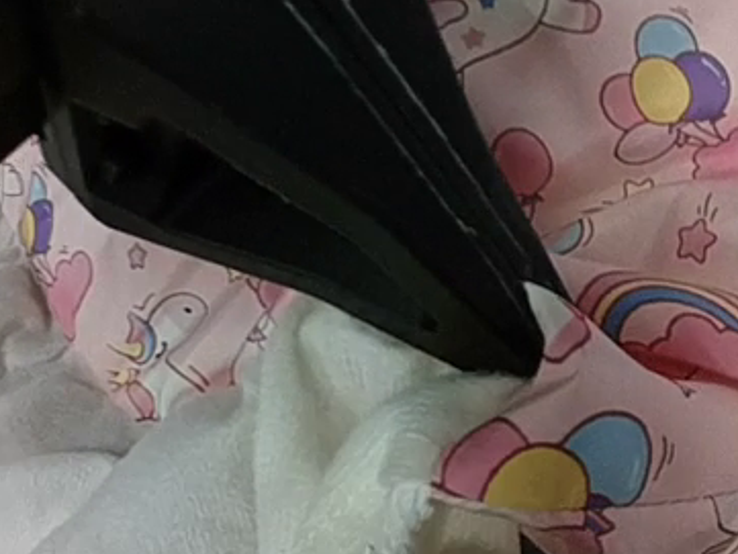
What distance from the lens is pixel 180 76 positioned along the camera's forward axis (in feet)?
0.230

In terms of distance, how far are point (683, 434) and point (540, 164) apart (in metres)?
0.076

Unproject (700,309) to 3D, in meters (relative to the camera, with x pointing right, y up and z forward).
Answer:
(0.050, -0.005, 0.097)

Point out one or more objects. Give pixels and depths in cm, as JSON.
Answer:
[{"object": "white underside", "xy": [240, 503], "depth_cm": 12.6}]

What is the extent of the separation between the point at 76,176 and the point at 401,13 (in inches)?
2.20

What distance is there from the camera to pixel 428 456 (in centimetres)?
8.9

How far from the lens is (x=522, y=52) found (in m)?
0.147

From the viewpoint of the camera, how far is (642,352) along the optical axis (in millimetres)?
99

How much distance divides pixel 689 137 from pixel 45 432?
0.167 metres

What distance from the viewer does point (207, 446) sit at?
0.133 metres

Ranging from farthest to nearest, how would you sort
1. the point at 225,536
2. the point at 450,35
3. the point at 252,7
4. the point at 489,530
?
the point at 450,35 → the point at 225,536 → the point at 489,530 → the point at 252,7

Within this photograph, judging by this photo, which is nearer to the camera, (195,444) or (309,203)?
(309,203)

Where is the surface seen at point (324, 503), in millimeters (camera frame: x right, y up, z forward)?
(-7, -34, 103)

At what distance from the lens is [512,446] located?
8.2cm

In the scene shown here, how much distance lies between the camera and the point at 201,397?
148 millimetres

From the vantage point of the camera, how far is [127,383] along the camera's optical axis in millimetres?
174

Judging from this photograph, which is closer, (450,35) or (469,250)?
(469,250)
